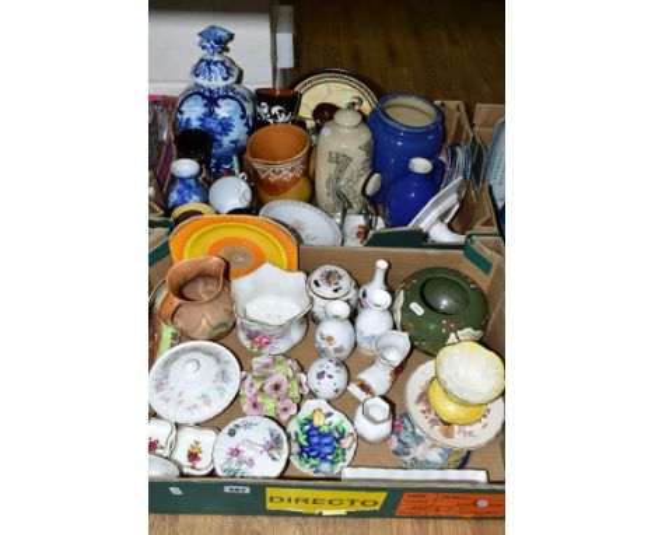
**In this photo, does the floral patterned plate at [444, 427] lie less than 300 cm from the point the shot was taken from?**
yep

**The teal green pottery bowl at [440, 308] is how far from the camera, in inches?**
~53.0 in

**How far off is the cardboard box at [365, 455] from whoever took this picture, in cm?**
~128.4 cm

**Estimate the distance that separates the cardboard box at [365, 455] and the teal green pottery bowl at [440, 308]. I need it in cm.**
~26.3 cm

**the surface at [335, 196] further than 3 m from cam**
nope

